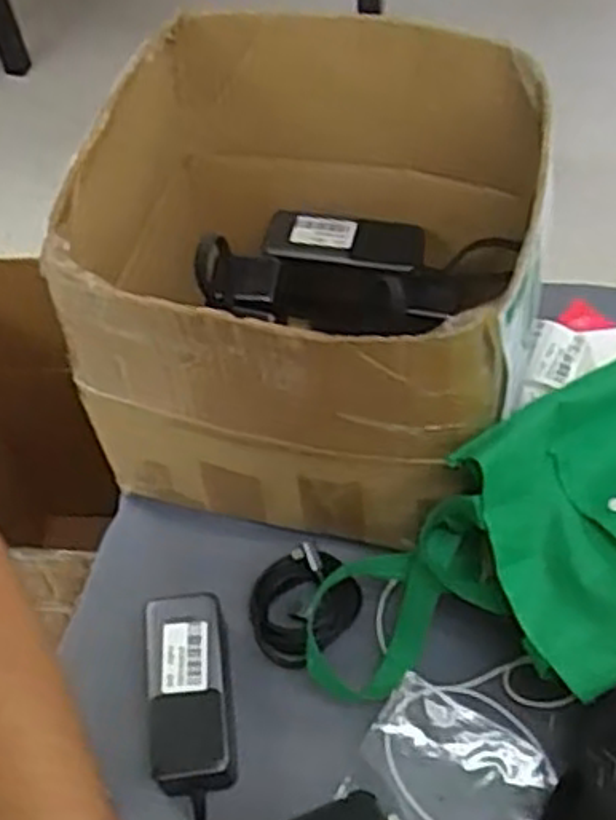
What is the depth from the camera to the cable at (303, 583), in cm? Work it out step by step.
Opposite edges: (266, 657), (356, 580)
True span parallel to the image plane ≈ 8.7 cm
Span in pixels = √((356 − 266)² + (657 − 580)²) = 118 px
Focal length ≈ 940 px
Distance = focal length × true span ÷ span in pixels = 940 × 8.7 ÷ 118 = 69.3 cm
